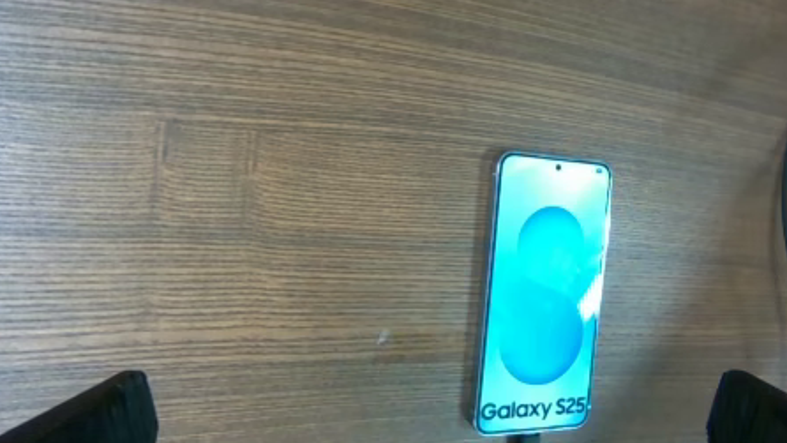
Input: Estimate the physical length of the phone from the picture.
A) 289 mm
B) 205 mm
C) 103 mm
D) 145 mm
Output: D
Input: Guess how far the phone is from the lens.
A) 216 mm
B) 302 mm
C) 424 mm
Output: B
